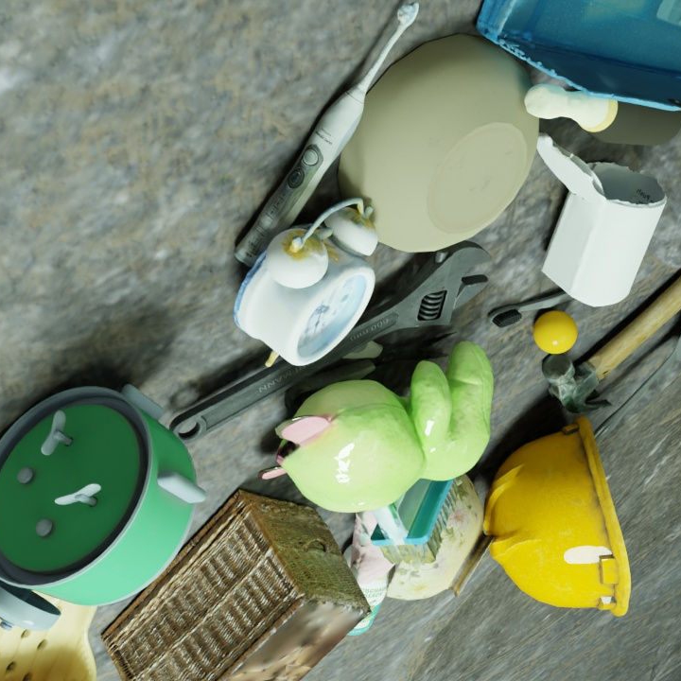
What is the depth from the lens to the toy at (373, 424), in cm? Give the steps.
Edge pixels: (261, 478), (492, 402)
Physical size parallel to the image plane: about 19.1 cm
Size in the image = sqrt((492 - 261)^2 + (478 - 402)^2) = 243 px
Focal length: about 870 px
Depth = focal length * physical size / size in the image = 870 * 19.1 / 243 = 68.4 cm
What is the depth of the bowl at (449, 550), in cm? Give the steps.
Edge pixels: (471, 481), (389, 597)
Physical size parallel to the image plane: about 14.4 cm
Size in the image = sqrt((471 - 389)^2 + (597 - 481)^2) = 142 px
Depth = focal length * physical size / size in the image = 870 * 14.4 / 142 = 88.2 cm
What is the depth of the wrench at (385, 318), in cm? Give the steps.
Edge pixels: (182, 441), (486, 251)
Physical size parallel to the image plane: about 26.2 cm
Size in the image = sqrt((486 - 182)^2 + (441 - 251)^2) = 358 px
Depth = focal length * physical size / size in the image = 870 * 26.2 / 358 = 63.7 cm
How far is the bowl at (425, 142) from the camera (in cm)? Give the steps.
Edge pixels: (438, 38), (438, 249)
Physical size parallel to the image plane: about 14.0 cm
Size in the image = 249 - 38 = 211 px
Depth = focal length * physical size / size in the image = 870 * 14.0 / 211 = 57.7 cm
